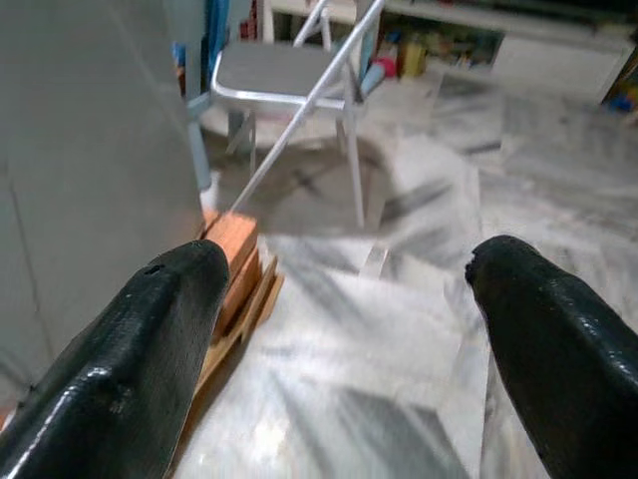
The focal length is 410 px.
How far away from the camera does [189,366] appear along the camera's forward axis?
8.2 centimetres

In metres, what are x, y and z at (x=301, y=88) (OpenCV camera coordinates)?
(-0.042, -0.353, 0.963)

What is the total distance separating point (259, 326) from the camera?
943 millimetres

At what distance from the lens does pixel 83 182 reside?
1.524ft

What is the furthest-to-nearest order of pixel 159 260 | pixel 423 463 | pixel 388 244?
1. pixel 388 244
2. pixel 423 463
3. pixel 159 260

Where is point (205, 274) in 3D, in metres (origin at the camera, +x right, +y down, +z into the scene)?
(-0.024, 0.008, 0.085)

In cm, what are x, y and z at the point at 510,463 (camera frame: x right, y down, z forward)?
(38.0, 45.0, 79.4)

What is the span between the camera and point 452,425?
0.833 meters

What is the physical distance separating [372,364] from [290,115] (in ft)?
1.984

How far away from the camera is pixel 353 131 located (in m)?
0.984

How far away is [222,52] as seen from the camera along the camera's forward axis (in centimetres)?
107.2

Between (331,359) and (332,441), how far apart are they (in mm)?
170

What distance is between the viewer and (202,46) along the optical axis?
3.469ft

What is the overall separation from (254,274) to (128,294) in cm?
90.5

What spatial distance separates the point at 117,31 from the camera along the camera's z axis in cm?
48.8

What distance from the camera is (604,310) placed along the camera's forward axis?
66 millimetres

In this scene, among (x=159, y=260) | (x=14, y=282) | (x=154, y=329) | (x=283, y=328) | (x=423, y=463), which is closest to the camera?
(x=154, y=329)

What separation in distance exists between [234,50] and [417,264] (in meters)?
0.773

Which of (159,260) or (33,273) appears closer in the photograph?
(159,260)

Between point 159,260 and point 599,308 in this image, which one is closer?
point 599,308

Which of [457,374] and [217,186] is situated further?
[217,186]

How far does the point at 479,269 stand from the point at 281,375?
2.726 ft

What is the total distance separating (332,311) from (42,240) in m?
0.682
